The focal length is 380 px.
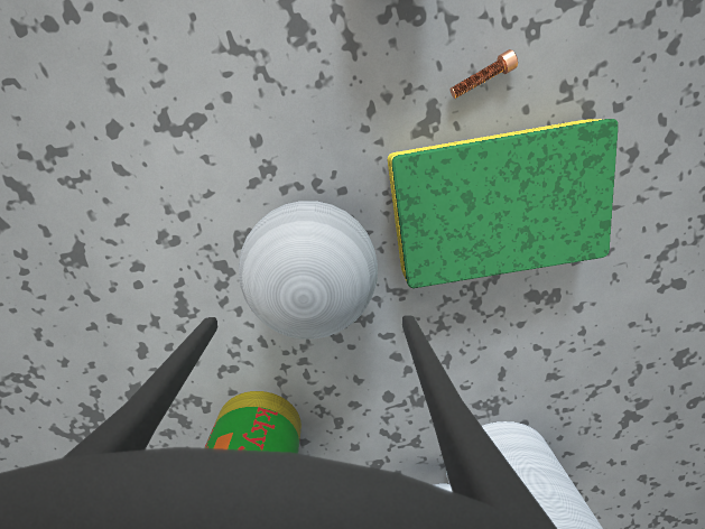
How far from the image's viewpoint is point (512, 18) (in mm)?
181

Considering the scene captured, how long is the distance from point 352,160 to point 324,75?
1.69 inches

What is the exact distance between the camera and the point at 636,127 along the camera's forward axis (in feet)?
0.655

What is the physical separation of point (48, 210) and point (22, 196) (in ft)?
0.045

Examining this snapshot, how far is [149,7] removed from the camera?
17.5 cm

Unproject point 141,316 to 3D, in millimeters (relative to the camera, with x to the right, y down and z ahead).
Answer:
(-127, 32, 228)

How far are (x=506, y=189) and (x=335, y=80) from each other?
3.92 inches

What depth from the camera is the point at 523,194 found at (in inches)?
7.29

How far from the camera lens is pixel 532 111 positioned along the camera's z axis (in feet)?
0.641

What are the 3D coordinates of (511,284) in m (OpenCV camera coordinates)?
(0.096, 0.012, 0.228)

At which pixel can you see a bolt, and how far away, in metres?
[483,75], 0.182 metres

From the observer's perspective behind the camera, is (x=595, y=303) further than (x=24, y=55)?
Yes

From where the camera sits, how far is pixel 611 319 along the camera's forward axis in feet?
0.782

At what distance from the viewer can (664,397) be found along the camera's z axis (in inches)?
10.25

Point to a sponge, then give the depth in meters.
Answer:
(504, 202), 0.186 meters

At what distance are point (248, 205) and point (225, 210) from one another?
0.013m

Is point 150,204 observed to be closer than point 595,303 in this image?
Yes

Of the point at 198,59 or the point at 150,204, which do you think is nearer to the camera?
the point at 198,59

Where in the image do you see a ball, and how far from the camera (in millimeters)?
(307,269), 152 millimeters

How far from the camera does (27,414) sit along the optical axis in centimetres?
24.9
